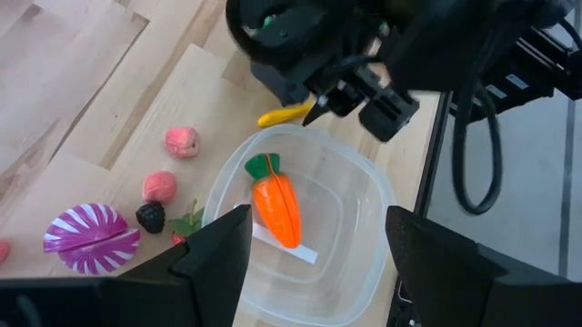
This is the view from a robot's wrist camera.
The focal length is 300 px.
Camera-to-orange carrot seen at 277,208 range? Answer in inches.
10.5 inches
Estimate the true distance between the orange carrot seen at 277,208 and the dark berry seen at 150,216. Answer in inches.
4.3 inches
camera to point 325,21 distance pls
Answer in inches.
7.2 inches
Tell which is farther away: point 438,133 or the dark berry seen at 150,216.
point 438,133
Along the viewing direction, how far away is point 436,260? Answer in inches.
3.0 inches
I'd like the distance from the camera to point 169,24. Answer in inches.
12.1 inches
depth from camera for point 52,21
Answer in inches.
10.7 inches
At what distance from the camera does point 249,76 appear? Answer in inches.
12.9 inches
